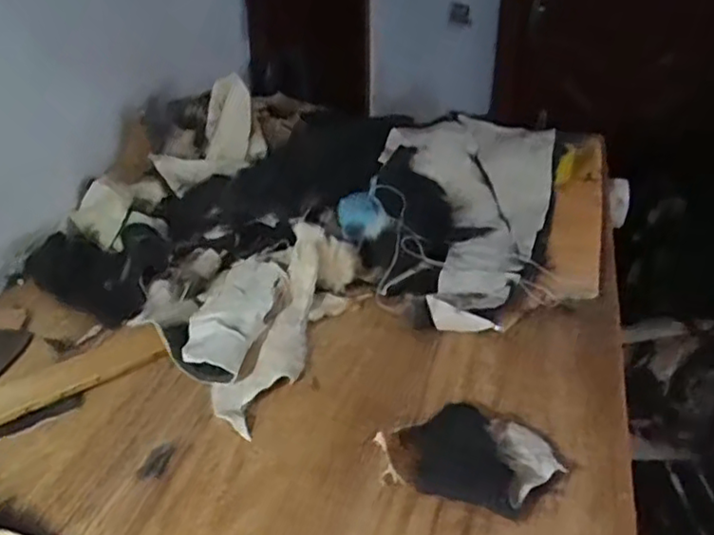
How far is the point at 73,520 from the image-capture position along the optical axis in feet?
1.808

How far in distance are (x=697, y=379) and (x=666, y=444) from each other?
0.209 metres

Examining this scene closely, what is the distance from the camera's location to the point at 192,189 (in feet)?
3.188

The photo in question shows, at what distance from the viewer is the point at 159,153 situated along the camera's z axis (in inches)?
38.38

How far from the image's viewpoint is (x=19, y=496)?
1.864 ft

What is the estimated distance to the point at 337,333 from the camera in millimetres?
749

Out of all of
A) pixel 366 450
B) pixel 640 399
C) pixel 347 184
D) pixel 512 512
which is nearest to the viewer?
pixel 512 512

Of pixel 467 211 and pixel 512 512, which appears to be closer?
pixel 512 512

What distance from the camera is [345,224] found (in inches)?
35.64

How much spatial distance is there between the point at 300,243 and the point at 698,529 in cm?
110.7

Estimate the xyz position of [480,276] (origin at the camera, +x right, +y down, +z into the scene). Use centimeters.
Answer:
(15.4, 1.1, 81.1)

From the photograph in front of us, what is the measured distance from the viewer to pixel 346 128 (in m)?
1.118

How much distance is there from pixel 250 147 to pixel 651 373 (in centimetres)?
141.8

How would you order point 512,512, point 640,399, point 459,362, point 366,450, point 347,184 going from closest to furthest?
point 512,512 → point 366,450 → point 459,362 → point 347,184 → point 640,399

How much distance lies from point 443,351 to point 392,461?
18.4 cm

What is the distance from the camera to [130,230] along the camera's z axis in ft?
2.836

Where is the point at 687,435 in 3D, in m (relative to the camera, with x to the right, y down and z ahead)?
(0.964, 0.491, 1.878)

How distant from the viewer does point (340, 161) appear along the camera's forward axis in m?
1.082

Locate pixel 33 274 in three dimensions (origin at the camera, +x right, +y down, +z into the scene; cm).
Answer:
(-40.7, 0.9, 83.9)

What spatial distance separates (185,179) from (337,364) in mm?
433

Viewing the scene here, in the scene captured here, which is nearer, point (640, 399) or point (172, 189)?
point (172, 189)

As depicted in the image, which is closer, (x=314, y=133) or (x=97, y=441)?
(x=97, y=441)

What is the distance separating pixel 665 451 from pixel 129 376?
1.684m
